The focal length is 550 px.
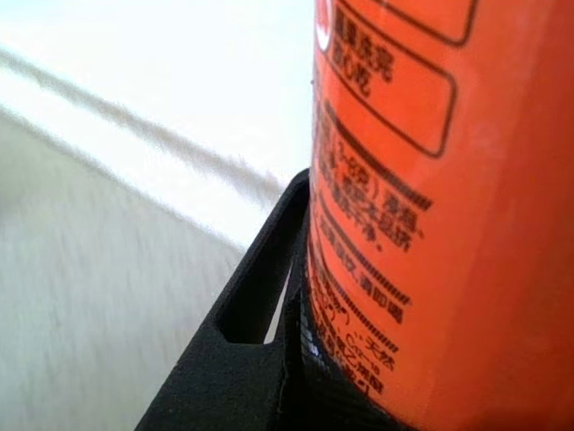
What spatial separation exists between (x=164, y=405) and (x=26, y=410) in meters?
0.19

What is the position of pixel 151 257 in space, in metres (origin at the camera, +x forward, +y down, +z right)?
(0.292, 0.021, -0.066)

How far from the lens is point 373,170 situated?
5.5 cm

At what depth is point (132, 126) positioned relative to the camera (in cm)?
30.1

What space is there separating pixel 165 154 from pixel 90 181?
0.229 ft

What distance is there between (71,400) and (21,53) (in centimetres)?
20.7

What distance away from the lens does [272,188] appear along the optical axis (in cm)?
25.0

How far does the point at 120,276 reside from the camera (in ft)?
0.93

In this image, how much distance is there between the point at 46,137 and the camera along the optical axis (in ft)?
1.22

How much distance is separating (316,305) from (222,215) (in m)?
0.21

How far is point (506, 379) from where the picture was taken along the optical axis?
58 mm

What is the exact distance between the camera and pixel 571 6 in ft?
0.12

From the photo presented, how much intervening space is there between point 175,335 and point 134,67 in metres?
0.12

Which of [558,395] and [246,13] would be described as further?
[246,13]

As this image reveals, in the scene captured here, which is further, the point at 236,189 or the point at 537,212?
the point at 236,189

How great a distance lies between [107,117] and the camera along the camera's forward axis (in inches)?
12.32

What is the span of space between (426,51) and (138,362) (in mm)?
230

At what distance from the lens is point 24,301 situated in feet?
0.91

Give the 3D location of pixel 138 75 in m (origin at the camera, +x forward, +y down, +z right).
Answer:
(0.269, -0.065, -0.067)

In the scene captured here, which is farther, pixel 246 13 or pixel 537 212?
pixel 246 13

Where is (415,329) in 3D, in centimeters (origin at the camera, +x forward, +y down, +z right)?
(6.0, 1.3, 1.4)

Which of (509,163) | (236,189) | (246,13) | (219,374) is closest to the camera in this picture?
(509,163)

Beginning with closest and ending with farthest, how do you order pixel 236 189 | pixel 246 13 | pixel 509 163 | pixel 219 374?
pixel 509 163, pixel 219 374, pixel 246 13, pixel 236 189
